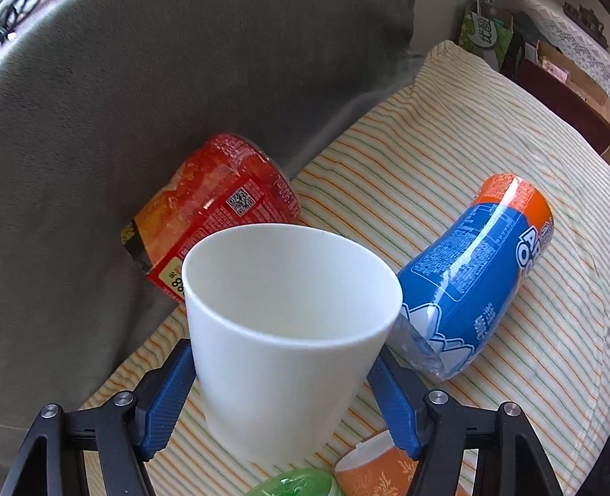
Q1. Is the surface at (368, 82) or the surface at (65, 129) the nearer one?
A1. surface at (65, 129)

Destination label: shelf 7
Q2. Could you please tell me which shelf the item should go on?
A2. Shelf 7

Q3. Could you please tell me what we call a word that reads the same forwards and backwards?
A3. A palindrome

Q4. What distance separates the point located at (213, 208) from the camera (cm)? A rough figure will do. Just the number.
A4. 13

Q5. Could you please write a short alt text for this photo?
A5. A robotic gripper is positioned around a white cup, with colourful containers lying on a striped cloth.

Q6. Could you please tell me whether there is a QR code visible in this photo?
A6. Yes, there is a QR code visible on one of the containers.

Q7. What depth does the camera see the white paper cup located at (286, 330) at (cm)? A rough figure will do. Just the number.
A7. 12

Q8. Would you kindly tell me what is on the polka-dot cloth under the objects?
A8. The cloth is actually striped; containers are on it.

